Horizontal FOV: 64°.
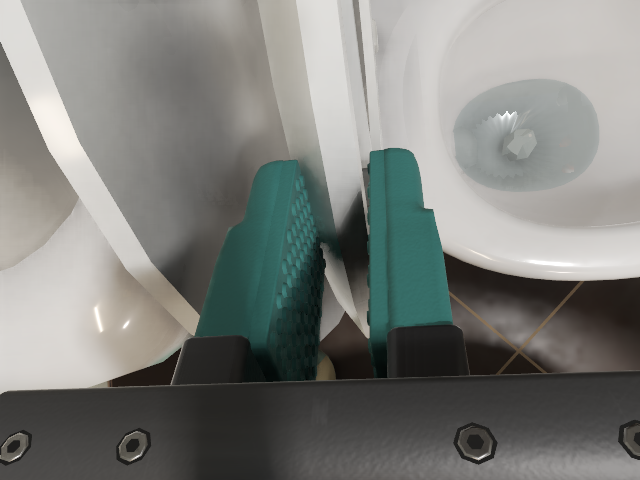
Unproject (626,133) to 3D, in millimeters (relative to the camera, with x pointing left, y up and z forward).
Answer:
(-376, 131, 622)

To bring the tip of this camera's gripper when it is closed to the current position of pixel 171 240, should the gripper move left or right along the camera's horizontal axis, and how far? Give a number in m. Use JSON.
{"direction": "left", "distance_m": 0.046}

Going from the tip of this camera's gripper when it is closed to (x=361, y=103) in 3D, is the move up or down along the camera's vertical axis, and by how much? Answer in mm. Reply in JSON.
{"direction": "up", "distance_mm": 36}

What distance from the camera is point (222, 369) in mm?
79

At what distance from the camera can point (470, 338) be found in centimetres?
87.0

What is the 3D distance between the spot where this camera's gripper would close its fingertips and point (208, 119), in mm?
63

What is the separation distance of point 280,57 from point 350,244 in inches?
1.82

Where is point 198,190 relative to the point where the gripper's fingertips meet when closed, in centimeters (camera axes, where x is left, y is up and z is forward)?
(4.3, 0.8, 2.3)

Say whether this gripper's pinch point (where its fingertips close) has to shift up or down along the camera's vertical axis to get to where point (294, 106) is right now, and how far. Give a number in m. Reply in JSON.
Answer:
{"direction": "up", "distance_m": 0.021}

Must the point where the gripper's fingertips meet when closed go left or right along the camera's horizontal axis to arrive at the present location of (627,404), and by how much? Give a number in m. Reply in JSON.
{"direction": "right", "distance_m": 0.029}

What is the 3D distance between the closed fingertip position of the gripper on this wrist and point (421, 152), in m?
0.386

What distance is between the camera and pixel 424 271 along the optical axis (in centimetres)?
8.7

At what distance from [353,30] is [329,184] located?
58mm

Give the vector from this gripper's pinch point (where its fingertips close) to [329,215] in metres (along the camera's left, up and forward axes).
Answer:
(0.004, -0.001, -0.013)

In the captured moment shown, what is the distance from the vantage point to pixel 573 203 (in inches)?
24.01

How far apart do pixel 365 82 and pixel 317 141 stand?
0.985 ft

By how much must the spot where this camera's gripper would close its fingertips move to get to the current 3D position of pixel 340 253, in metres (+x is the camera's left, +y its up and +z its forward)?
(0.001, -0.010, -0.004)

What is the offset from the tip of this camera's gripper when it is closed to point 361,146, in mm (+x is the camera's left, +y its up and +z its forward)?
(-8, 25, 43)

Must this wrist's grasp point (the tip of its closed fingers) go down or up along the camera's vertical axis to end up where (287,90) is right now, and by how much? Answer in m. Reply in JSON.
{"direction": "up", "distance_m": 0.024}

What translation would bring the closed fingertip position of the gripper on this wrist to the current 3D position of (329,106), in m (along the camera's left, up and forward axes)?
(0.005, 0.019, -0.031)
